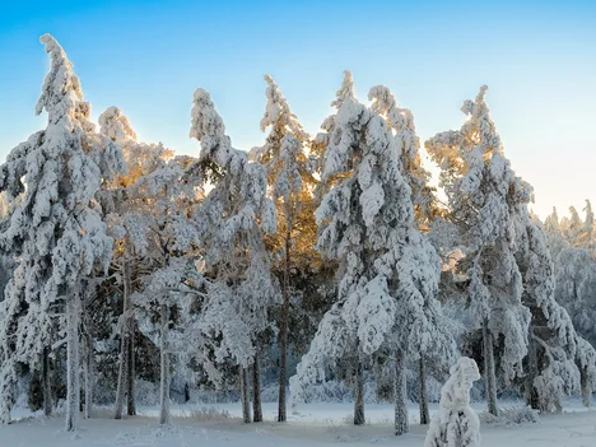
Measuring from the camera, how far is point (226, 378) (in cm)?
2362

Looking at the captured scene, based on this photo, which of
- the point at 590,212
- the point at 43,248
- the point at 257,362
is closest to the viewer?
the point at 43,248

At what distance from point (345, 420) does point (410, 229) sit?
8.78 meters

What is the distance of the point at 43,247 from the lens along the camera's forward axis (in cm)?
1722

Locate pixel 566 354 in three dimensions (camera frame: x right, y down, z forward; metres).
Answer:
(9.58, 4.69, 22.97)

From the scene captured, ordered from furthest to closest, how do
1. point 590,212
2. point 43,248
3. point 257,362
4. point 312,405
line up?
point 590,212
point 312,405
point 257,362
point 43,248

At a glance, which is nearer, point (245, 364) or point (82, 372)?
point (245, 364)

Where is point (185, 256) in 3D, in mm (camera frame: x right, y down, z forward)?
(-3707, 1088, 20857)

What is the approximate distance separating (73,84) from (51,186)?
3547 millimetres

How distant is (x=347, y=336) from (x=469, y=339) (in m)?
7.10

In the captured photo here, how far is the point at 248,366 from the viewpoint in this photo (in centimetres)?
2149

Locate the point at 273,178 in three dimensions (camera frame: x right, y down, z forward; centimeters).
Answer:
(-89, -160, 2275)

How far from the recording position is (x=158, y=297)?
63.9 feet

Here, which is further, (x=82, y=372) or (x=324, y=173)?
(x=82, y=372)

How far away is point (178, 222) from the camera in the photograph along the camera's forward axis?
1908cm

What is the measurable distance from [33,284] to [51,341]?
11.0ft

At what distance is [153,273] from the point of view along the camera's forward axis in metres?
20.8

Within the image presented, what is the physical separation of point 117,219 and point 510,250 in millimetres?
13029

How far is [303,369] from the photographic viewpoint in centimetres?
1825

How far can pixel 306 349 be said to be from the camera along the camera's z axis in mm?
25103

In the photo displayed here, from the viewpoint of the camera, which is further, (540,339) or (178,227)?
(540,339)

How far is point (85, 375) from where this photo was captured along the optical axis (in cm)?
2200

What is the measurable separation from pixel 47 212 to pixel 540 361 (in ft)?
58.8
